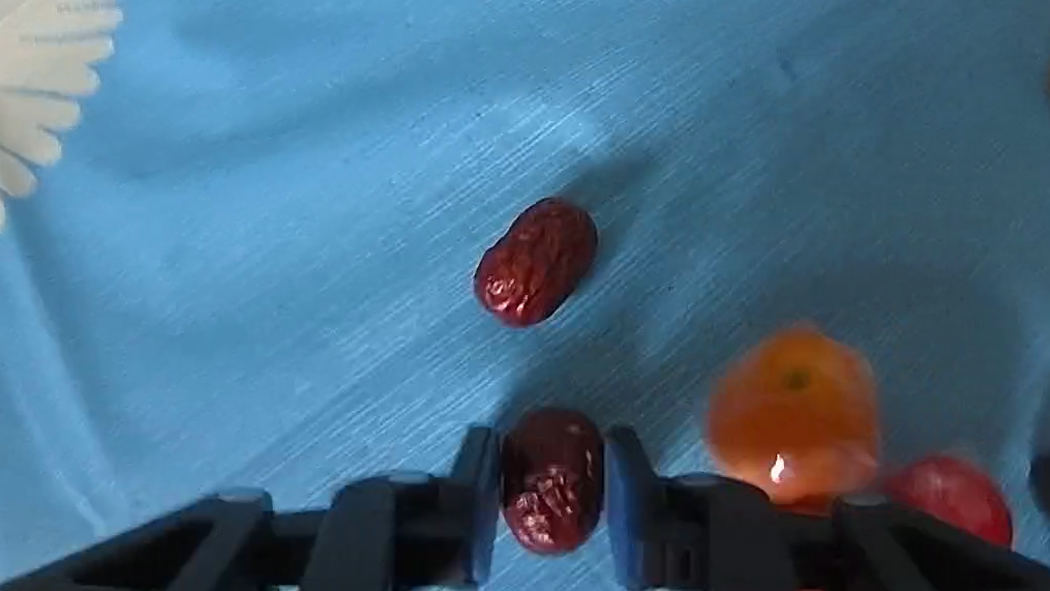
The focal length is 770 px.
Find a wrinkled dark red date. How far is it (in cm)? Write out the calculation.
Position in the image: (528, 273)
Edge pixels: (491, 313), (584, 211)
Size in pixels = √((584 − 491)² + (313 − 211)²) = 138 px
Real size ≈ 3.1 cm
Depth = focal length × real size ÷ size in pixels = 770 × 3.1 ÷ 138 = 17.3 cm
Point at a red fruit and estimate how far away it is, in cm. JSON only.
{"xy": [948, 489], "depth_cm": 13.4}
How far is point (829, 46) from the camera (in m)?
0.215
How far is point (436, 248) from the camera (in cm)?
18.7
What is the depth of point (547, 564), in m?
0.151
